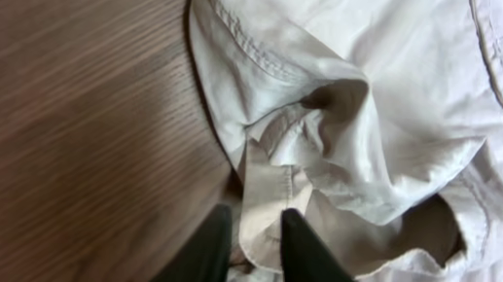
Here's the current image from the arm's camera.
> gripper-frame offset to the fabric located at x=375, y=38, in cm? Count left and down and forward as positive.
[-9, -1, 17]
